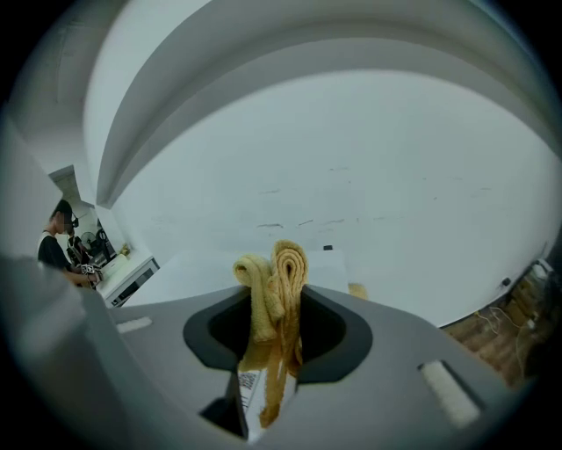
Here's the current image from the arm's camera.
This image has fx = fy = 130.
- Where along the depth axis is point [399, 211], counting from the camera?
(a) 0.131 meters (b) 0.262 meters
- b
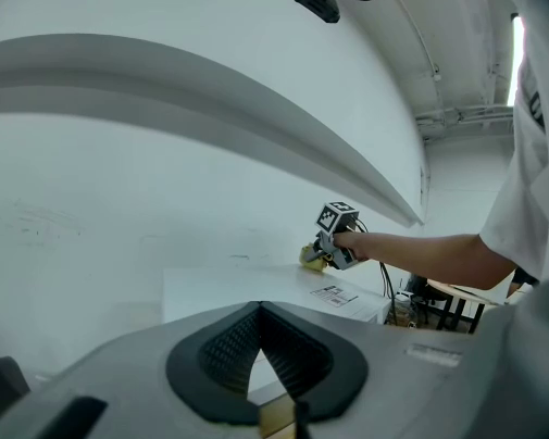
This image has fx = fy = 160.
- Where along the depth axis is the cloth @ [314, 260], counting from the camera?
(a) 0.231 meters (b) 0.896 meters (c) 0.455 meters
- c
